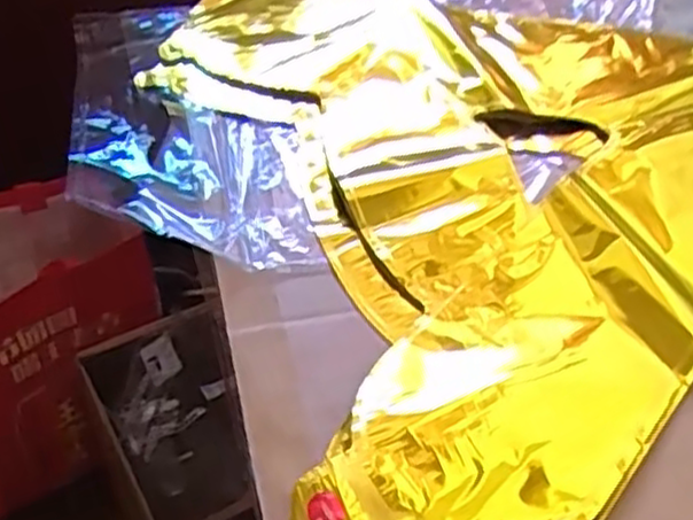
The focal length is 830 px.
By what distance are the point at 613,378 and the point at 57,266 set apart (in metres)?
0.641

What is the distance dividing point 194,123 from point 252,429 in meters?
0.208

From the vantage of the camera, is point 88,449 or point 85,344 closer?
point 85,344

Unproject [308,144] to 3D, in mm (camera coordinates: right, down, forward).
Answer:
(-23, -69, 492)

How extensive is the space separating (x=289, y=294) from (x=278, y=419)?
0.071 metres

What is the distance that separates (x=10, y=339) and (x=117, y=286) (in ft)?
0.421

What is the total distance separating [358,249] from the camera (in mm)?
435

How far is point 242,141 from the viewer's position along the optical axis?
0.484 m

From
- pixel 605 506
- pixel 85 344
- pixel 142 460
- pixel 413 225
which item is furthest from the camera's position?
pixel 85 344

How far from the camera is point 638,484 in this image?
36.4 centimetres

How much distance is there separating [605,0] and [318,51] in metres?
0.211

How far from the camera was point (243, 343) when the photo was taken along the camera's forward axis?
390mm

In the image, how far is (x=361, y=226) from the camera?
1.450ft

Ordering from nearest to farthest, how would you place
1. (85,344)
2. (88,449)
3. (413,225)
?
(413,225) → (85,344) → (88,449)

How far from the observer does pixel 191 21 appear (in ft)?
1.841

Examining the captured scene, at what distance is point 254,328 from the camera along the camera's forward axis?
39.7 cm

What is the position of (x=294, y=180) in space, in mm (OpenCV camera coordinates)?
(-30, -45, 467)

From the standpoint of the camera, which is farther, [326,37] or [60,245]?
[60,245]

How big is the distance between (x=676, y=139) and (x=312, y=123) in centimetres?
21.4

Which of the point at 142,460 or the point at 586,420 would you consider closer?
the point at 586,420

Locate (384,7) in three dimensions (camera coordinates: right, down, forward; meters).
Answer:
(0.025, -0.169, 0.560)

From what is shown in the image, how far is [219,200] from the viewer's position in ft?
1.478

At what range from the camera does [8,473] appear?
104.5 cm
